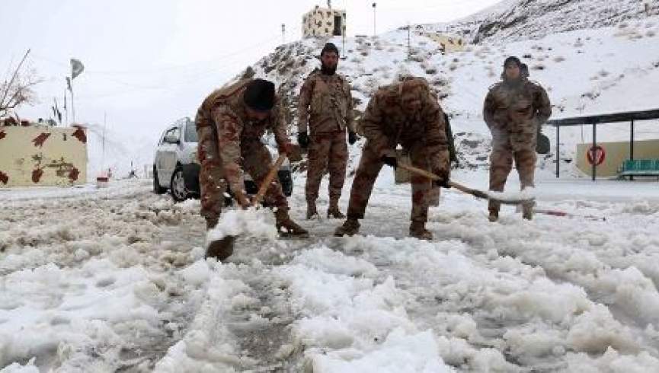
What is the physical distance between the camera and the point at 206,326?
2.93m

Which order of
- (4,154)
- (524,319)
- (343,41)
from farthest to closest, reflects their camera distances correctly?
1. (343,41)
2. (4,154)
3. (524,319)

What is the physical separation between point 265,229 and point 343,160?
10.1ft

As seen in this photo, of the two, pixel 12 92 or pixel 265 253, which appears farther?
pixel 12 92

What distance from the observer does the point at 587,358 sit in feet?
7.86

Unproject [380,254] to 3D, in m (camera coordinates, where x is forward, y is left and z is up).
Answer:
(4.70, -0.39, -0.52)

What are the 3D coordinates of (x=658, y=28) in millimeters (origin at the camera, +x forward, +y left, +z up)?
(31656, -16755, 8048)

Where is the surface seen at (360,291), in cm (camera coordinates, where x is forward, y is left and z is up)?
(350, -18, -59)

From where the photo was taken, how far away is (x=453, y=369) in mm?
2326

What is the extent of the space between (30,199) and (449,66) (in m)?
24.4

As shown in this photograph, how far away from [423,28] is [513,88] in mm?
62061

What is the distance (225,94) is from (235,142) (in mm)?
498

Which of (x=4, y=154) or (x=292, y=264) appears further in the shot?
(x=4, y=154)

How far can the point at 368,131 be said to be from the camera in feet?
18.3

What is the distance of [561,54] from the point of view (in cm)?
3222

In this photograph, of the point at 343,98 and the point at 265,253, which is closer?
the point at 265,253

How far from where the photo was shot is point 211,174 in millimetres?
5488

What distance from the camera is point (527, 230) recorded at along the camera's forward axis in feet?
18.8

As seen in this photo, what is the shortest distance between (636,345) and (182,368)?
5.91 ft

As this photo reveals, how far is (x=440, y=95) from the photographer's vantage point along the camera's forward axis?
29.0 meters

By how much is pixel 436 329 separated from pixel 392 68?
31.3 meters

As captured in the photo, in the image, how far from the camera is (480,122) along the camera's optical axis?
82.2ft

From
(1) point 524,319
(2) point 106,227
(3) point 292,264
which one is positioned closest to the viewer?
(1) point 524,319
